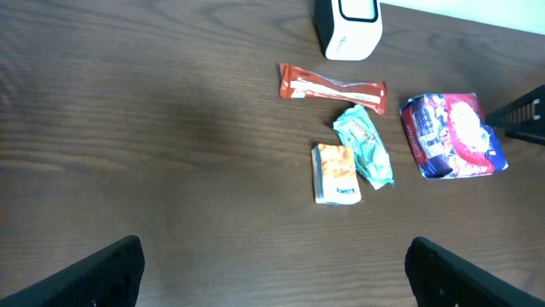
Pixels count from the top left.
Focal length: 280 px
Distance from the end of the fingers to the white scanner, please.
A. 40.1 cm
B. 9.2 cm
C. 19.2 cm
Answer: A. 40.1 cm
